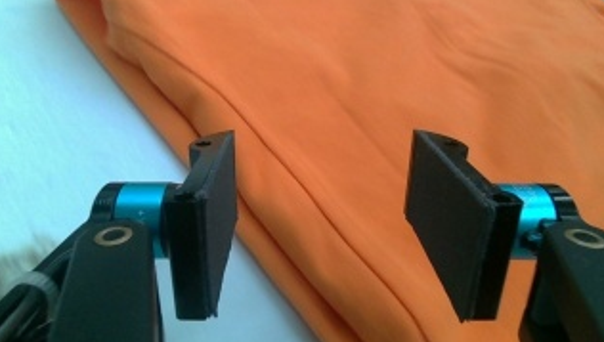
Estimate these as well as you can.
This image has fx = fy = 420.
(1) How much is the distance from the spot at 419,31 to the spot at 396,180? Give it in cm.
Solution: Best guess: 12.6 centimetres.
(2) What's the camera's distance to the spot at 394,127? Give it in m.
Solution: Roughly 0.208 metres.
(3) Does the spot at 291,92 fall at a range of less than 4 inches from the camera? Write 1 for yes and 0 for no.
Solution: 0
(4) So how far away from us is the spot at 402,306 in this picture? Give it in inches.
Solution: I'd say 5.0 inches.
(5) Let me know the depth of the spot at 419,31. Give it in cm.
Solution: Looks like 26.6 centimetres.
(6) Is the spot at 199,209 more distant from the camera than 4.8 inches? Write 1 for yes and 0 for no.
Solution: 0
